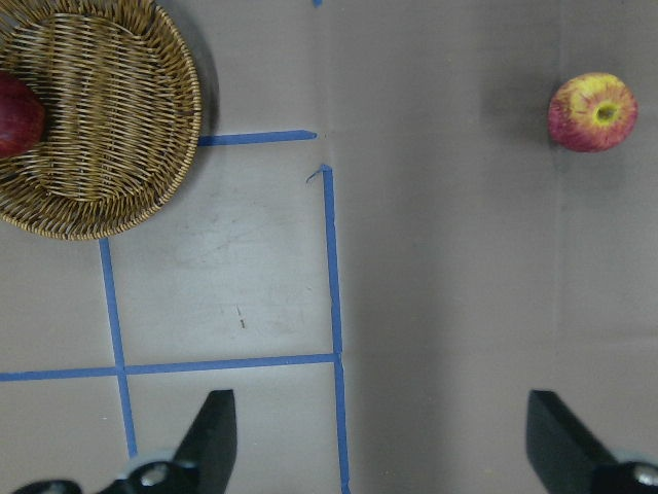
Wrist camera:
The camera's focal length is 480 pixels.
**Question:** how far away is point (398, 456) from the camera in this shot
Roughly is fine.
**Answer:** About 0.54 meters.

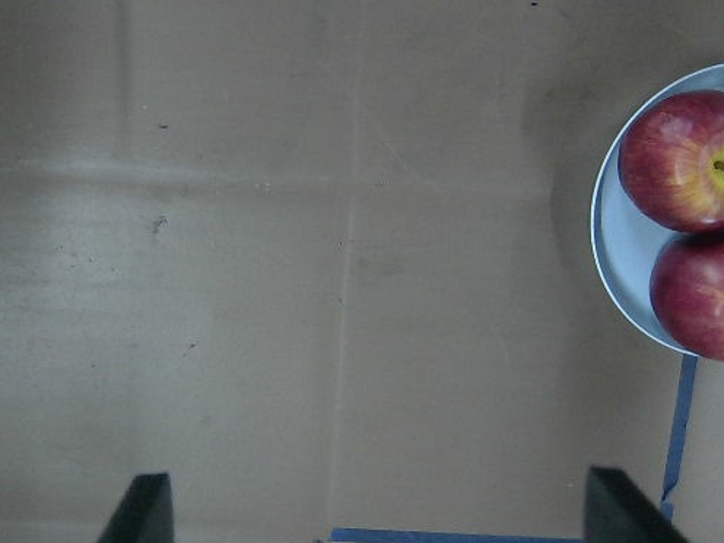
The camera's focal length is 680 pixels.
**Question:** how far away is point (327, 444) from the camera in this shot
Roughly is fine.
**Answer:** About 0.45 meters.

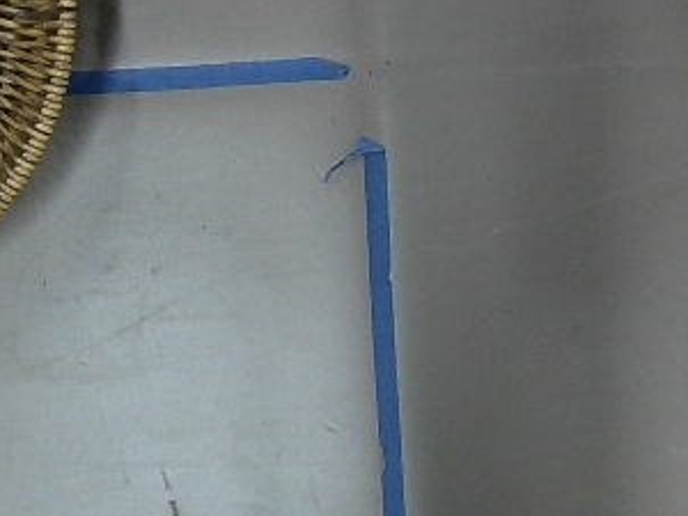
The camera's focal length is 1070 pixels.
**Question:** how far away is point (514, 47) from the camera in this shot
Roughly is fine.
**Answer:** About 0.46 meters.

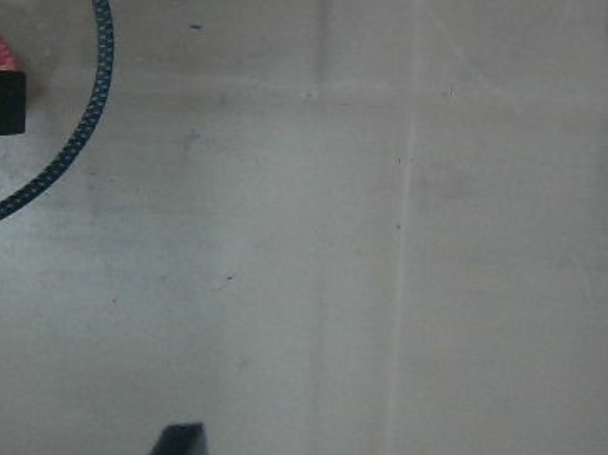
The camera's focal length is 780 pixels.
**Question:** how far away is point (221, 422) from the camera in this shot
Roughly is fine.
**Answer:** About 0.47 meters.

